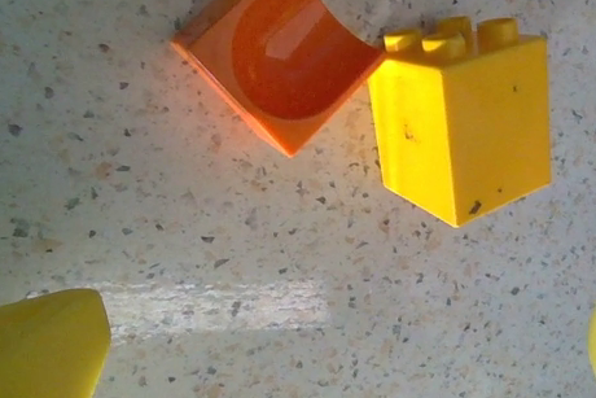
Were the yellow brick located at (463, 127) swapped with the orange curved brick located at (281, 70), would the yellow brick located at (463, 127) move toward the right side of the frame?
No
After rotating the image 180 degrees, does the yellow brick located at (463, 127) appear to the left of the orange curved brick located at (281, 70)?
Yes
